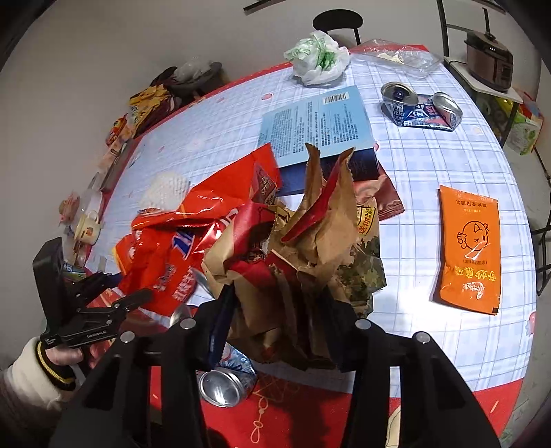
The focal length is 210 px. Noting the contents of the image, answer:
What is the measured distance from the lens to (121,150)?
29.22 inches

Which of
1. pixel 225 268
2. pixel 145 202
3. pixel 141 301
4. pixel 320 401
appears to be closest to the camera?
pixel 225 268

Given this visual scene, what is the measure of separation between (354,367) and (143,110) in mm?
1309

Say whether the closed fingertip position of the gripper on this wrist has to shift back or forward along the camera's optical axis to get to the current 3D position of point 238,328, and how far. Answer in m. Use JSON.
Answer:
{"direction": "back", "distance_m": 0.024}

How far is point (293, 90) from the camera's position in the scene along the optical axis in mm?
356

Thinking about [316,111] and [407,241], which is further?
[316,111]

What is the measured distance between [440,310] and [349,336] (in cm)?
13.5

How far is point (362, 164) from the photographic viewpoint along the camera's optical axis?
0.592ft

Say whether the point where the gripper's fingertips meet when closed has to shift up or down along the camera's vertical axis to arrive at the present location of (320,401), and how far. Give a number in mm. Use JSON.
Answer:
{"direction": "down", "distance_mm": 123}

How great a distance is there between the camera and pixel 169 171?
43.9 centimetres

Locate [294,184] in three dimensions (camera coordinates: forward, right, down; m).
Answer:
(0.235, 0.023, -0.050)

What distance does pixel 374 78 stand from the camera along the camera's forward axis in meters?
0.278

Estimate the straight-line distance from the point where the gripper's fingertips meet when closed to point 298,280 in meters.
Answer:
0.035

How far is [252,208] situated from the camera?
0.325ft

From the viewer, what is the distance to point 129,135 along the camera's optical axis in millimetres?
830

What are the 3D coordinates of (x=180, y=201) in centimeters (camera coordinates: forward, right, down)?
(32.5, -15.4, -4.5)

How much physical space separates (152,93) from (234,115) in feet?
3.133

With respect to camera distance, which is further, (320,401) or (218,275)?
(320,401)

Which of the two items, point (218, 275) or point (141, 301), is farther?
point (141, 301)

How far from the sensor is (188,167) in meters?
0.400

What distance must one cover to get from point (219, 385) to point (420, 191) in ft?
0.941

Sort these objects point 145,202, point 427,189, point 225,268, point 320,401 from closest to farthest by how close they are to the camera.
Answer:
point 225,268 < point 320,401 < point 427,189 < point 145,202

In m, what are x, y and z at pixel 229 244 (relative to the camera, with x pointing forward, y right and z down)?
(0.096, -0.020, 0.007)

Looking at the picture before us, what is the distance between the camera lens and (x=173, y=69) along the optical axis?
0.967m

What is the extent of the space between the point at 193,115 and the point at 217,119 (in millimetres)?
164

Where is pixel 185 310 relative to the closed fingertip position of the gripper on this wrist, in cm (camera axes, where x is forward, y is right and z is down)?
(7.9, -10.0, 5.3)

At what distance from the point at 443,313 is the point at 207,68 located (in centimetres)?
133.5
